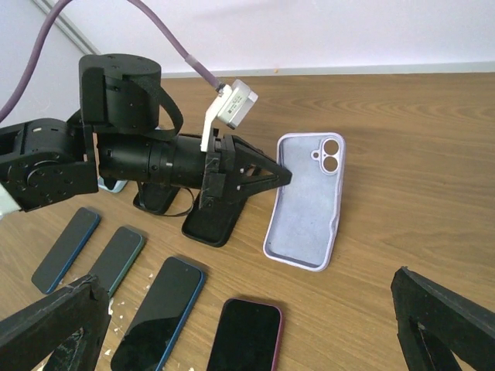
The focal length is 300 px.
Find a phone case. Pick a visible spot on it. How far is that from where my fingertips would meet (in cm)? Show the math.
Where the fingertips would meet: at (250, 290), depth ≈ 9.6 cm
Phone case: at (299, 239), depth ≈ 33.6 cm
Ahead = object depth - fingertip depth = 33.6 - 9.6 = 24.0 cm
Right of the fingertips ≈ 5.6 cm
Down from the fingertips ≈ 2.5 cm
Straight-line distance = √(ahead² + right² + down²) = √(24.0² + 5.6² + 2.5²) = 24.8 cm
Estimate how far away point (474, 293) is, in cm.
25.1
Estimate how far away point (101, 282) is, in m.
0.43
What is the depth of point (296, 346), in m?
0.29
